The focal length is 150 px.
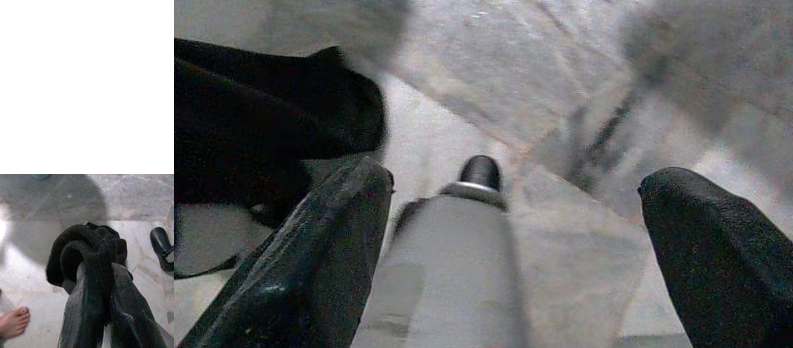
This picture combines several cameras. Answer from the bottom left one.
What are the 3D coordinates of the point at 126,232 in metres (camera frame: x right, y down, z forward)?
(0.168, -0.122, 0.622)

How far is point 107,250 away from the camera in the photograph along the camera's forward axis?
6.8cm

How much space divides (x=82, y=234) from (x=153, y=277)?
643 millimetres

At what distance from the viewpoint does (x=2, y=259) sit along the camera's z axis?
637 millimetres

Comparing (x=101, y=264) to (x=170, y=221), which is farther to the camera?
(x=170, y=221)

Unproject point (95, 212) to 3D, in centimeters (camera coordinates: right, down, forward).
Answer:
(3.7, -20.3, 61.3)

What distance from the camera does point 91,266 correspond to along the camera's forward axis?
0.07 meters

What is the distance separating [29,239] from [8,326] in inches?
14.46

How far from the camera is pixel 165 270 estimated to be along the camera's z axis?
641 millimetres

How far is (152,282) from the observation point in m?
0.65

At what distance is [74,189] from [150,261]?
1.475 feet

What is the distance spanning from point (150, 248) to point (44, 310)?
1.746ft

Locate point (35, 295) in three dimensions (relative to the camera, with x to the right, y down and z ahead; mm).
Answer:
(-220, 151, 640)

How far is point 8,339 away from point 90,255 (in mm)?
747

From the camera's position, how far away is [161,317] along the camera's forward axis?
0.66 metres

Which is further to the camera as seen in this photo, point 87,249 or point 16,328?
point 16,328

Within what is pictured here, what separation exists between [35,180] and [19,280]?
429 millimetres

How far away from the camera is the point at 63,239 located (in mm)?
108

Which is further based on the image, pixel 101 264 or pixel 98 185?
pixel 98 185

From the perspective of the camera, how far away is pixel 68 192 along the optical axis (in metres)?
0.61

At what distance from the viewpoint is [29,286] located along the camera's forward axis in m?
0.64
